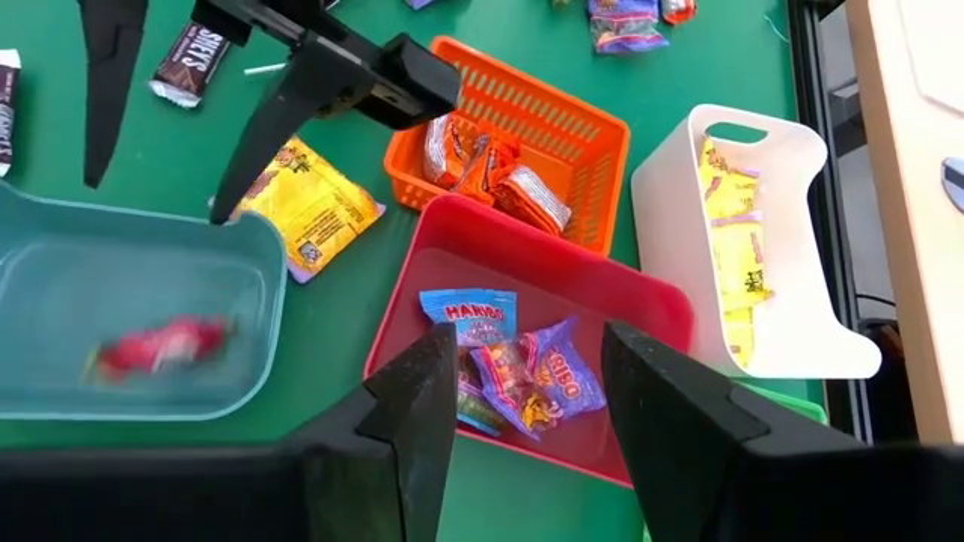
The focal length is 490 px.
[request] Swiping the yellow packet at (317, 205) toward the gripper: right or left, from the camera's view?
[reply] right
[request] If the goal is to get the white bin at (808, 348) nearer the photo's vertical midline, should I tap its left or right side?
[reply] right
